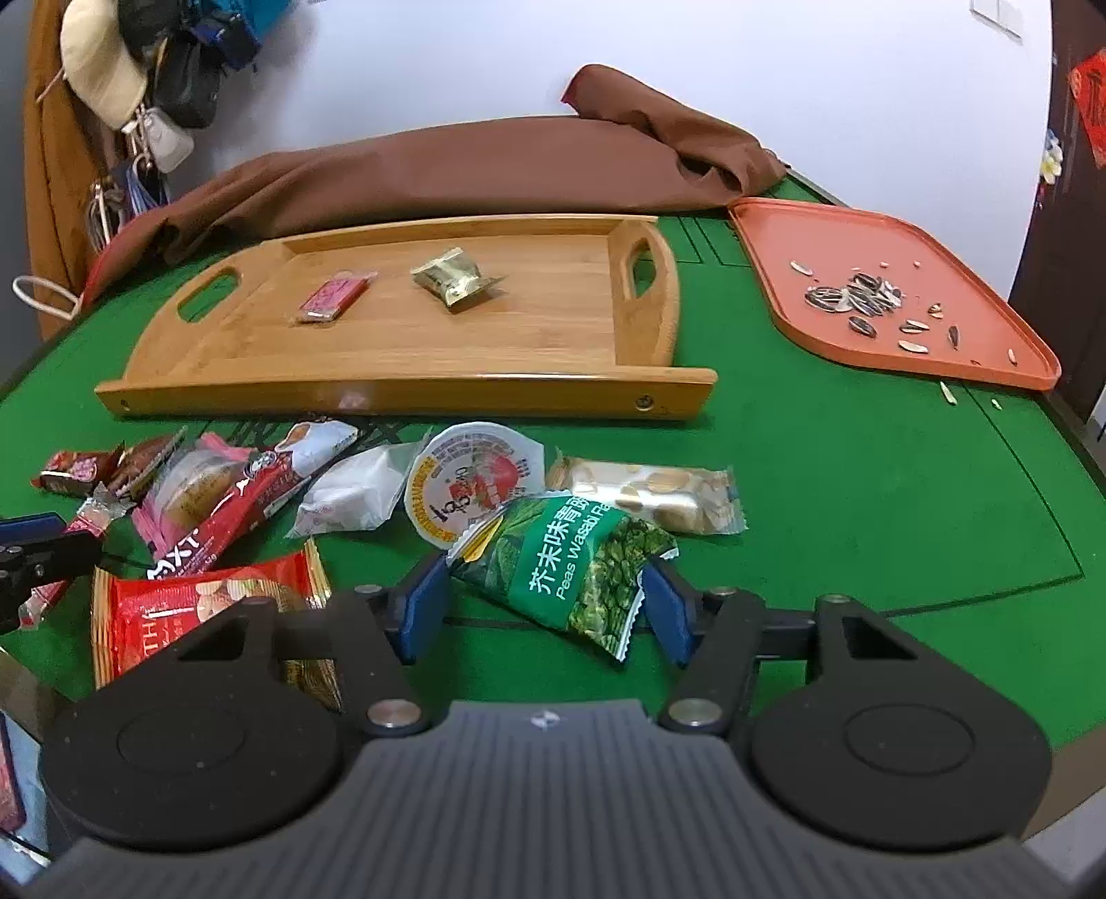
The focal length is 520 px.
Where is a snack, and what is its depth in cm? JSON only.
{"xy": [562, 560], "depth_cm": 13.7}
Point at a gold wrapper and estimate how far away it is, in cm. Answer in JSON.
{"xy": [451, 276], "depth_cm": 32.9}
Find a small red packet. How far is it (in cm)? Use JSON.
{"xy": [343, 288], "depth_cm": 34.1}
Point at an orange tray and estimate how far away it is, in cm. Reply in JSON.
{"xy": [835, 241], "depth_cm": 43.6}
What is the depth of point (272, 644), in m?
0.072
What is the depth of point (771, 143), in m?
0.868
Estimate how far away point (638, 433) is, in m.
0.235
